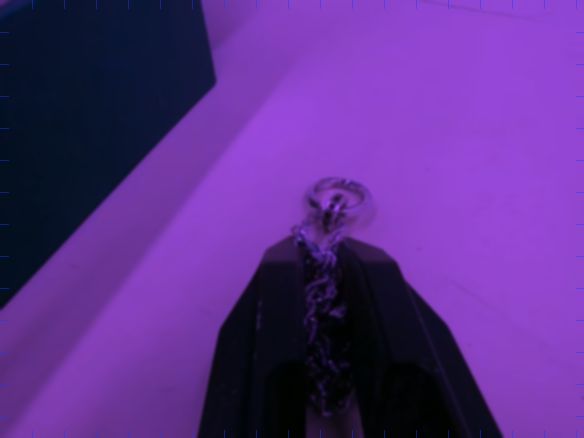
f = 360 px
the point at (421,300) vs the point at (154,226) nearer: the point at (421,300)
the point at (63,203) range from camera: 111mm
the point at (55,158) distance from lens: 104mm
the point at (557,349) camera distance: 88mm
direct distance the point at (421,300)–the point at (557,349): 47mm
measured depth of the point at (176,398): 83mm
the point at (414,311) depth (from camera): 66mm
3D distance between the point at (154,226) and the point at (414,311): 84mm
